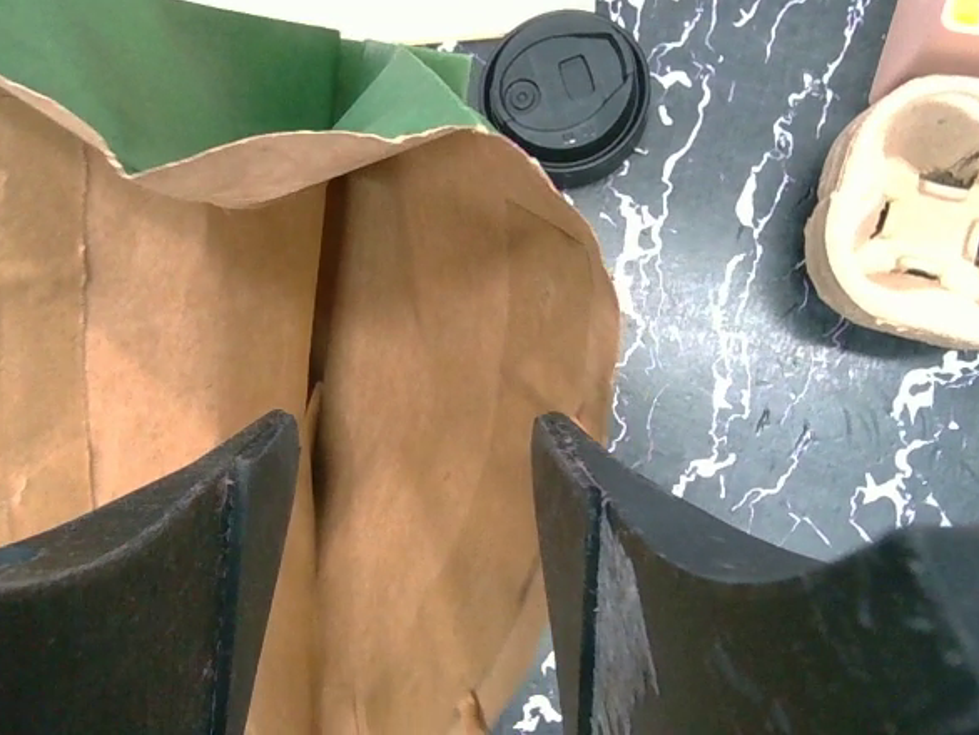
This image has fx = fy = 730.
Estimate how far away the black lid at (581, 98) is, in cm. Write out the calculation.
Actual size ≈ 8.6 cm
Edges: (512, 34), (634, 148)
Apparent size = √((634 − 512)² + (148 − 34)²) = 167 px
Distance = focal length × actual size / apparent size = 730 × 8.6 / 167 = 37.6 cm
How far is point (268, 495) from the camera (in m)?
0.125
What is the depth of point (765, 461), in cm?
37.0
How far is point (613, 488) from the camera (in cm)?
9.9
